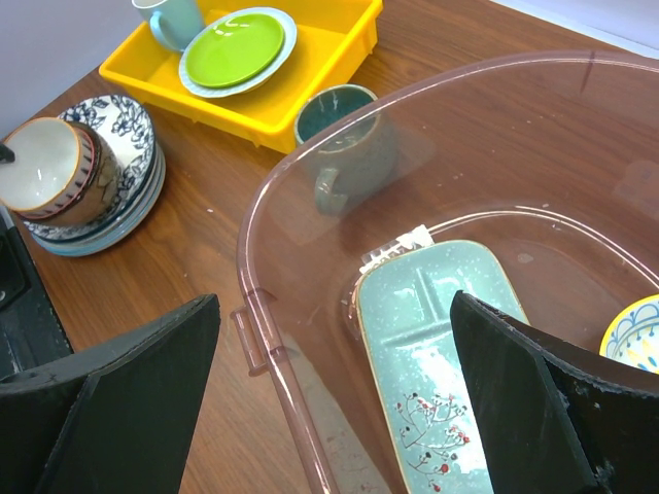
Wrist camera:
Q1. how about the surface at column 392, row 38, is it farther than 100 cm from the camera
True or false?
A1. false

Q2. Give me the direct distance from the surface at column 126, row 291 to the surface at column 553, row 268. Report lengths in cm. A rough figure will do. Leave out the unit.
A2. 47

Q3. What distance separates the surface at column 387, row 206 from the camera? Report lengths in cm. A rough figure will do. Leave out the unit.
A3. 39

Q4. Tell me the distance from the viewpoint to the surface at column 126, row 291. Report lengths in cm. A rough figure will do. Leave out the unit.
A4. 49

Q5. depth check: the surface at column 302, row 313 vs the surface at column 552, row 438, which is farther
A5. surface at column 302, row 313

Q6. How much distance separates the camera from the surface at column 132, row 333? Report lengths in cm. A rough figure will do. Leave out the unit.
A6. 10

Q7. Is the separation between the surface at column 553, row 268 and the camera under 20 cm? True or false?
A7. false

